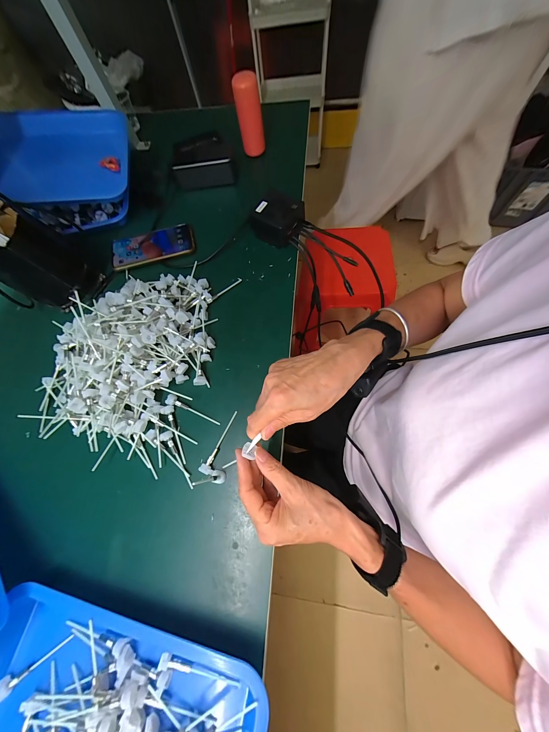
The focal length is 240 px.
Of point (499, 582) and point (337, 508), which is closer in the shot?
point (499, 582)

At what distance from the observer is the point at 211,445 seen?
0.354 metres

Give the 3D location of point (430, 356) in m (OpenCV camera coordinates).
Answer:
(0.169, -0.010, 0.263)

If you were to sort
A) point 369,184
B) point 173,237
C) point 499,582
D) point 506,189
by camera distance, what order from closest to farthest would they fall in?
point 499,582, point 173,237, point 369,184, point 506,189

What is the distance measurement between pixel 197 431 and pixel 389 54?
1.084 metres

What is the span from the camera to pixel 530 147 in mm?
1325

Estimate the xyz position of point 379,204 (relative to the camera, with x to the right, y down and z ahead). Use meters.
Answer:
(0.414, -0.634, 0.954)

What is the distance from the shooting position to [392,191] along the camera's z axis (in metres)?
0.888

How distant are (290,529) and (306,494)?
3.3 cm

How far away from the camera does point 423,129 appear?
2.237 feet

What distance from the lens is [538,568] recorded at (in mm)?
152

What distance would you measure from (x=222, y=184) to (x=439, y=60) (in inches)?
22.30

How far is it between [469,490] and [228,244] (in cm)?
51.3

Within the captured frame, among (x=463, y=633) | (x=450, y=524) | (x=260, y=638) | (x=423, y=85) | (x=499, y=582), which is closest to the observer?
(x=499, y=582)

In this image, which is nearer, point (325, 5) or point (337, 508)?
point (337, 508)

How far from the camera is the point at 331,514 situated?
0.230m

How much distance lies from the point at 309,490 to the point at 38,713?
39.2 centimetres

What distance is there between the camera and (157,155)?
0.626 m

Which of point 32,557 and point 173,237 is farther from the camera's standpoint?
point 173,237

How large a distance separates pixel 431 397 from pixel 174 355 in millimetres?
354

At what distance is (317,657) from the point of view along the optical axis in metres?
0.885

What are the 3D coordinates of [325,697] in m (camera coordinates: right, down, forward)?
(0.176, 1.147, 0.840)

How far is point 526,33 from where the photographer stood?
1.904 feet
